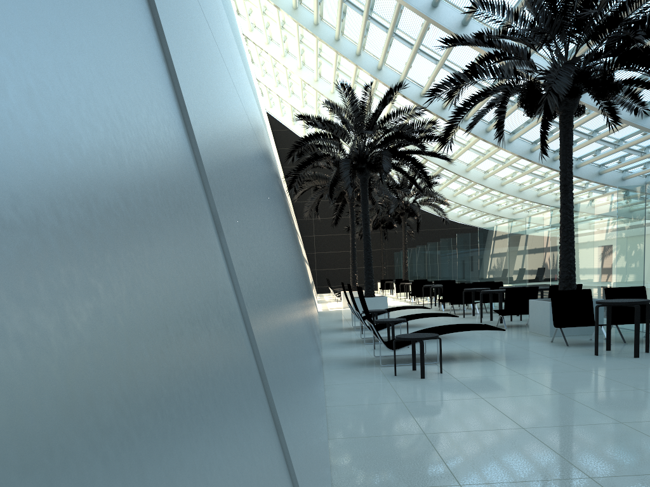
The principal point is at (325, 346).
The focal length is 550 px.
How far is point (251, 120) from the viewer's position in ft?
23.1

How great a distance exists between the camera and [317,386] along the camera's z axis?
17.2ft

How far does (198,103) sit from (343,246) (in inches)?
1527

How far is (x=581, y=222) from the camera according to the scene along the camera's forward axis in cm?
1229

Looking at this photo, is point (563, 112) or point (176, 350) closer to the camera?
point (176, 350)

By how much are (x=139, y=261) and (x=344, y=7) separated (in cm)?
2150

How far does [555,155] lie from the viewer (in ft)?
70.8

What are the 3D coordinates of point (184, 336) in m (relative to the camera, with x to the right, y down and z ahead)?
(-0.28, -0.02, 1.10)

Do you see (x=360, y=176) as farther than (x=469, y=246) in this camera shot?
No

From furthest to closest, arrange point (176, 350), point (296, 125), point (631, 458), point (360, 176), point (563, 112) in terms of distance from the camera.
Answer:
point (296, 125) → point (360, 176) → point (563, 112) → point (631, 458) → point (176, 350)

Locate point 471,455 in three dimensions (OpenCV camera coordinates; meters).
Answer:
(1.06, 0.79, 4.00)

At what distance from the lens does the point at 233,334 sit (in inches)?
64.7

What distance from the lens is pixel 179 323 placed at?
3.56ft

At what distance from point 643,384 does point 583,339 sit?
152 inches

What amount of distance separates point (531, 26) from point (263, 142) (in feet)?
15.5

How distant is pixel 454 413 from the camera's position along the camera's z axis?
519cm

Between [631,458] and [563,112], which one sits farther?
[563,112]

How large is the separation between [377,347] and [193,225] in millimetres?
8657

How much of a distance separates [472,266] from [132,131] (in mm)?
20921

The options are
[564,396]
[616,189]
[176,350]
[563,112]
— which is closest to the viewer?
[176,350]

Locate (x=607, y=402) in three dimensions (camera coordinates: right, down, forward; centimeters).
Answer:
(271, 54, 529)

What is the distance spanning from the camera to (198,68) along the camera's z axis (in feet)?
8.33

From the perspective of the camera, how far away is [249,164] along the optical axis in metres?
4.25
